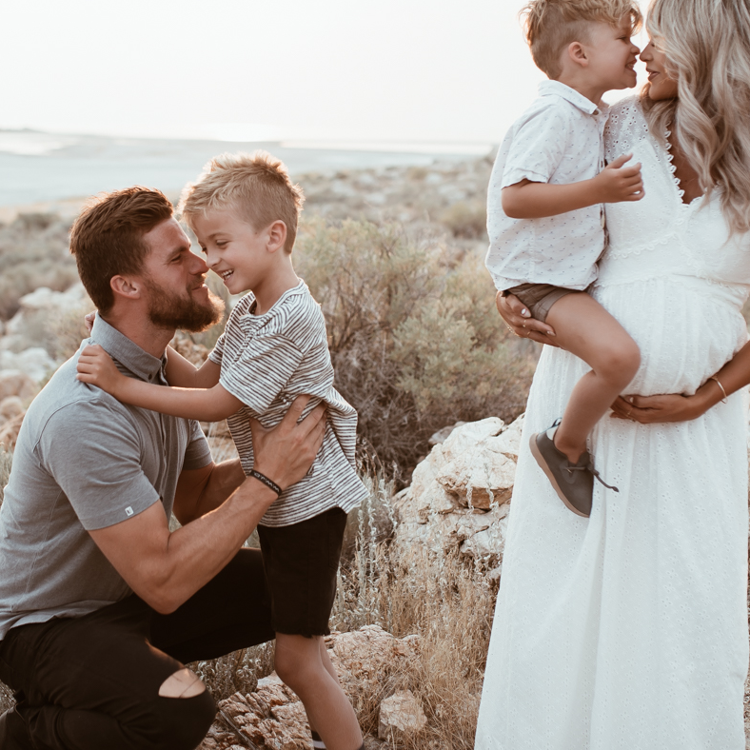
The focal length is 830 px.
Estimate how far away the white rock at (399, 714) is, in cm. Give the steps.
Opposite edges: (402, 689), (402, 734)
Actual span ~ 16.3 cm
Apparent span = 734 - 689 = 45 px
Distance from the camera = focal length * actual span / apparent span = 830 * 16.3 / 45 = 300.6 cm
